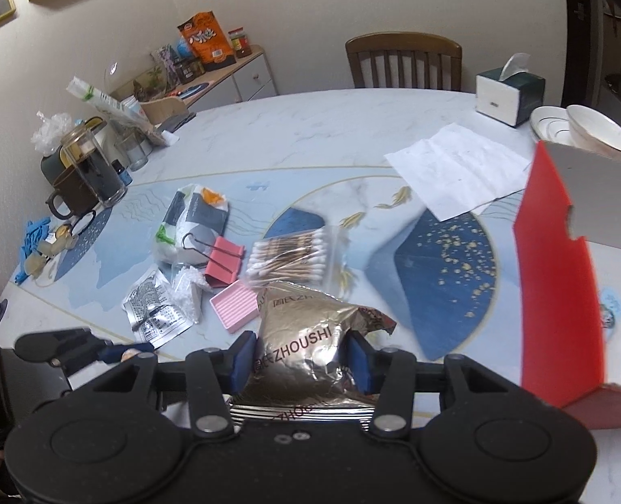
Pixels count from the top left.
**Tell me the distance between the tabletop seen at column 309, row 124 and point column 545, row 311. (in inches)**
18.4

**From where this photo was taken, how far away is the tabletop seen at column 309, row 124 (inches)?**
20.0

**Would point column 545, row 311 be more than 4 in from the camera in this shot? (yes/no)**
yes

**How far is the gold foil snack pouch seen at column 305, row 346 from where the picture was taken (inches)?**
5.0

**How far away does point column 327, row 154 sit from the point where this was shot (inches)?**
16.8

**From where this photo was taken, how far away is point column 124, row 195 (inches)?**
20.5

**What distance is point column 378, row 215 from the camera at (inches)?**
12.7

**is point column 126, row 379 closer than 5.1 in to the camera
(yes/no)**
yes

